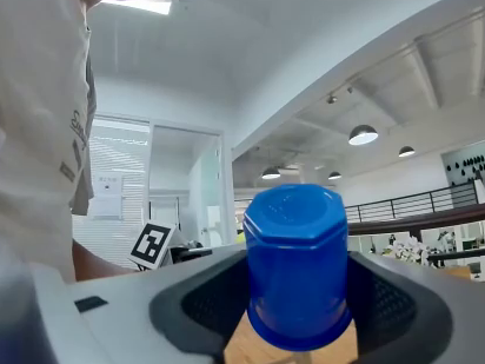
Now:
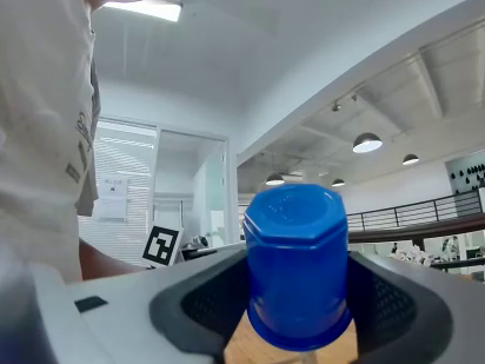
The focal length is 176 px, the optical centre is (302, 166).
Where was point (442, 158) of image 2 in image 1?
[437, 150]
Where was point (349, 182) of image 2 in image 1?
[345, 174]
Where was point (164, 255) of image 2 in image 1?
[152, 252]
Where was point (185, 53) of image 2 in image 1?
[177, 47]
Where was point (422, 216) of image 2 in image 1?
[418, 207]
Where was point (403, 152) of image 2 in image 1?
[399, 144]
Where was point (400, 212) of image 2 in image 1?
[397, 204]
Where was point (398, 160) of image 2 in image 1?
[394, 153]
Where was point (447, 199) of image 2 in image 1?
[444, 191]
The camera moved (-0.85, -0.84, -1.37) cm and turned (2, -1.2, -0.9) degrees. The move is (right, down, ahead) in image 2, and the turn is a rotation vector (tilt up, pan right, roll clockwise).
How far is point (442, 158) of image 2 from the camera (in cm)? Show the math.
Match in image 1: (437, 150)
Lens distortion: too large to triangulate
Depth by eye ≈ 510.3 cm
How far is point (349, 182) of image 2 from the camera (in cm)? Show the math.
Match in image 1: (345, 174)
Lens distortion: small
With the camera's turn undone = (345, 174) rotated by (-2, 1.2, 0.9) degrees = (349, 181)
Shift in y = 181 - 182 = -1 px, too small to triangulate
Depth by eye ≈ 710.2 cm
